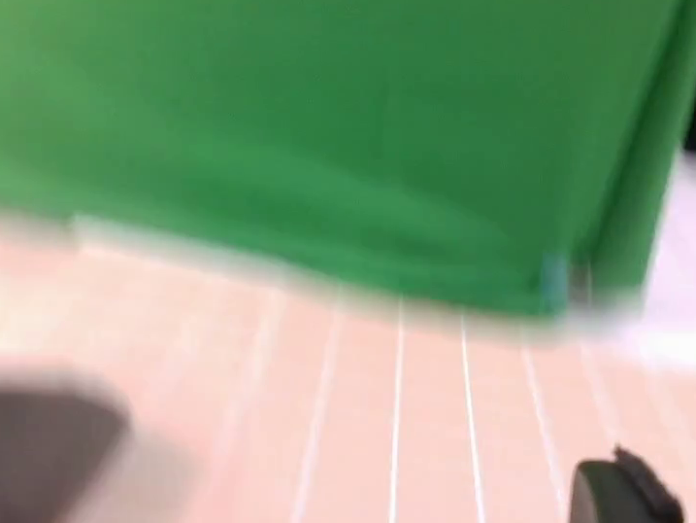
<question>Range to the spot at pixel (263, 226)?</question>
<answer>about 27.5 in</answer>
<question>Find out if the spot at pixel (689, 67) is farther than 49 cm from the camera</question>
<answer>yes</answer>
